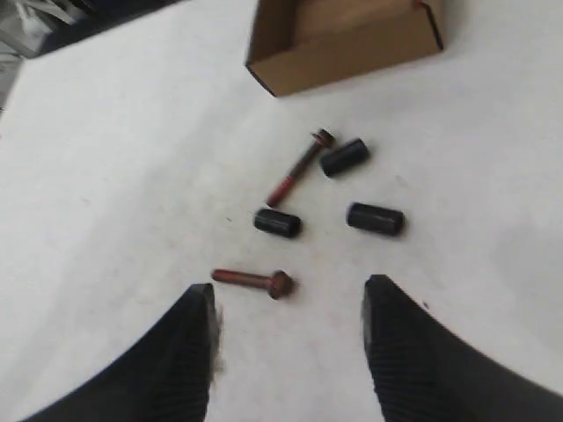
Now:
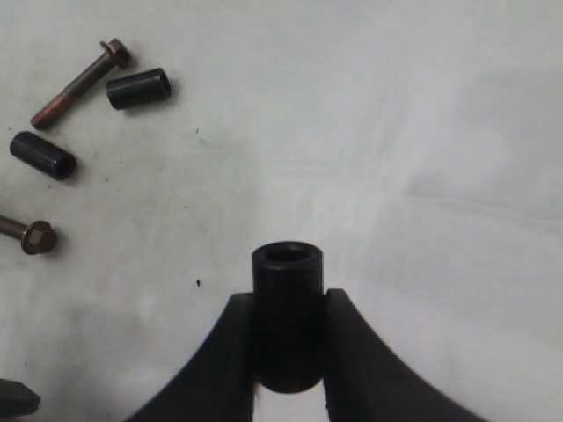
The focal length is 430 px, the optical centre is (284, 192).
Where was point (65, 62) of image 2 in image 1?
[285, 156]
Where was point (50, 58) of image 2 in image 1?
[274, 156]
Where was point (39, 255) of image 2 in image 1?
[280, 299]
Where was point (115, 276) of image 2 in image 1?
[345, 310]
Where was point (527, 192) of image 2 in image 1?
out of view
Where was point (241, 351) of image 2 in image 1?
on the gripper
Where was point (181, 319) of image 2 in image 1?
hidden
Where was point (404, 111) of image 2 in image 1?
out of view
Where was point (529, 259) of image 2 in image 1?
out of view
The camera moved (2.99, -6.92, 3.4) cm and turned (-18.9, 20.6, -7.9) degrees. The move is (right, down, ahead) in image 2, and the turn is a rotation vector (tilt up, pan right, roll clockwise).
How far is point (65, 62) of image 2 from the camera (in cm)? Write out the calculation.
Match in image 1: (285, 156)
Lens distortion: small
Corrected for the turn = (285, 156) rotated by (18.9, -20.6, 7.9) degrees = (132, -17)
Parallax in y = -17 - 62 = -79 px
Pixels from centre = -17 - 192 = -209 px
Depth = (focal length · move down - pixels from centre · move ahead) / parallax = (430 · (-6.92) - (-209) · 3.4) / (-79) = (-2975.6 - (-710.6)) / (-79) = -2265 / (-79) = 28.7 cm
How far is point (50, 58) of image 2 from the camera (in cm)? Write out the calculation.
Match in image 1: (274, 156)
Lens distortion: small
Corrected for the turn = (274, 156) rotated by (18.9, -20.6, 7.9) degrees = (118, -21)
Parallax in y = -21 - 58 = -79 px
Pixels from centre = -21 - 192 = -213 px
Depth = (focal length · move down - pixels from centre · move ahead) / parallax = (430 · (-6.92) - (-213) · 3.4) / (-79) = (-2975.6 - (-724.2)) / (-79) = -2251.4 / (-79) = 28.5 cm
